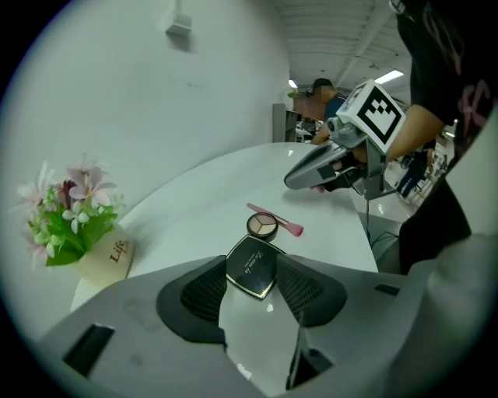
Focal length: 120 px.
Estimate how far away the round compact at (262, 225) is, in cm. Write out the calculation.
Actual span ≈ 4.8 cm
Edge pixels: (247, 220), (277, 230)
Span in the image = √((277 - 247)² + (230 - 220)²) = 32 px
Depth = focal length × actual span / span in the image = 120 × 4.8 / 32 = 18.0 cm
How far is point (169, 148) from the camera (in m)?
0.330
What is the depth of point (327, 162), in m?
0.137
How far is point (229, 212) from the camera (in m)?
0.225
